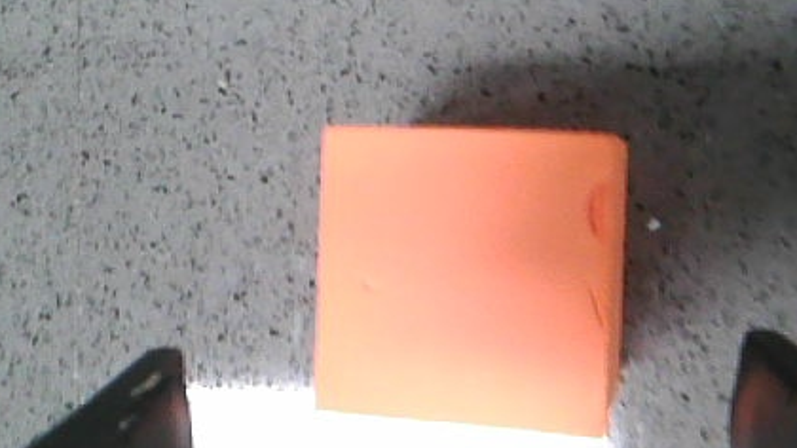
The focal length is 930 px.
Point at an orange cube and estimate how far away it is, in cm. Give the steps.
Pixel: (471, 245)
Edge pixels: (319, 273), (621, 284)
Apparent size = √((621 - 319)² + (284 - 273)²) = 302 px
Actual size ≈ 6.2 cm
Depth = focal length · actual size / apparent size = 930 · 6.2 / 302 = 19.1 cm
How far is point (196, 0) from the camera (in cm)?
26.6
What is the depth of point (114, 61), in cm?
27.0
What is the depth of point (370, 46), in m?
0.26
